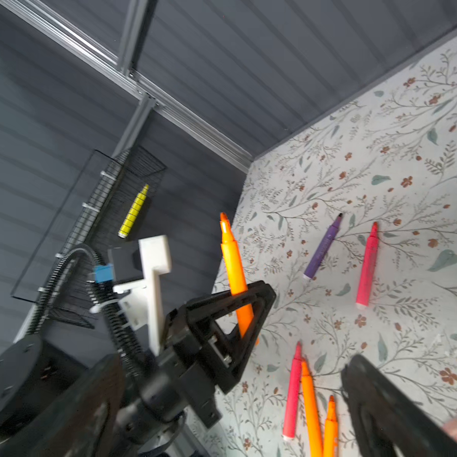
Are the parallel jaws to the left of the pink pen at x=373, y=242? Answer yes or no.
yes
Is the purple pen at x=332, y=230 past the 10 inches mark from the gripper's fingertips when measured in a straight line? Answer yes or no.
yes
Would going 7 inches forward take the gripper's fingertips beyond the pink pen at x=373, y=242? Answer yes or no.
no
